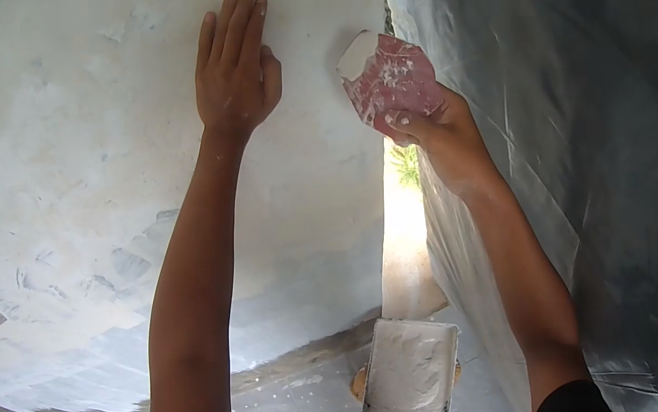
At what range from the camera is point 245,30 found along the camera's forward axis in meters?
0.276

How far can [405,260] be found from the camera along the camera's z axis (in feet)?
5.670

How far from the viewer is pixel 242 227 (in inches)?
20.37

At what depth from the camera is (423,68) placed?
0.267 m

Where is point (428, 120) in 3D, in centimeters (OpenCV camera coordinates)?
(8.6, -7.5, 27.5)

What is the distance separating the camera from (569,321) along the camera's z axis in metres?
0.275

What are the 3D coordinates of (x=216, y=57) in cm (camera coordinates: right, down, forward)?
(-11.3, -14.5, 29.0)

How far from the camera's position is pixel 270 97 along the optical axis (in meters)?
0.328

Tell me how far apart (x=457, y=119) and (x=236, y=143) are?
22.5cm

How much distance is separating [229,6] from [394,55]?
6.60 inches

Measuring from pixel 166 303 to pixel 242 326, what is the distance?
588mm

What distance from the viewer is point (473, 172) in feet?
0.891

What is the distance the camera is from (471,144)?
0.267 metres

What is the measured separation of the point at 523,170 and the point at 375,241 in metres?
0.416

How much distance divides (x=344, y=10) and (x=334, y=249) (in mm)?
463

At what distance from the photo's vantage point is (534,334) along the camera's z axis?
29.6cm

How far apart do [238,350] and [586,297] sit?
3.052 ft

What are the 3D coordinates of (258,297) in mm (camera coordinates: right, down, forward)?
(-163, 207, 720)
